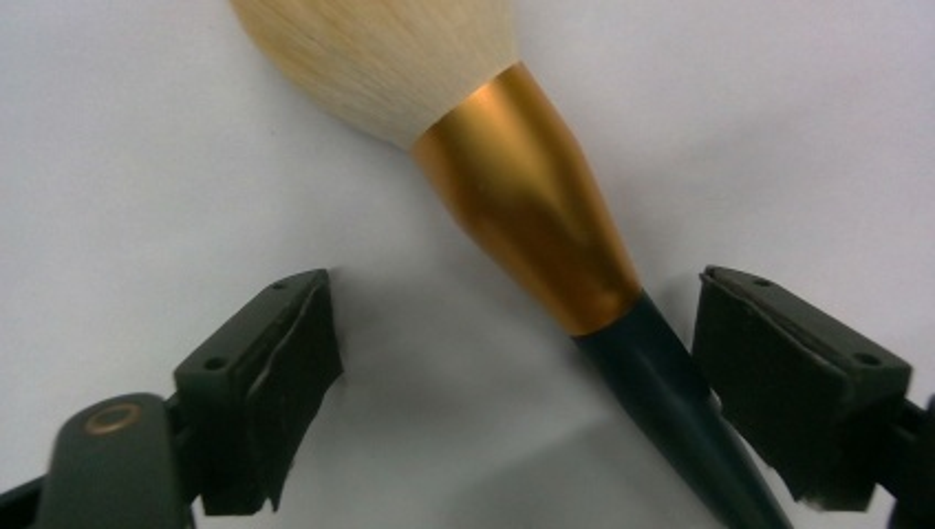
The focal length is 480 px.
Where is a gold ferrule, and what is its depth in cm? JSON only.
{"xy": [497, 155], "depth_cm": 7.3}
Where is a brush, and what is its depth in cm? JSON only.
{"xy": [406, 65], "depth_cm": 6.8}
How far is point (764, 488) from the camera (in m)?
0.09
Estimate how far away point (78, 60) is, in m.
0.09
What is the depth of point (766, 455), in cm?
7.2
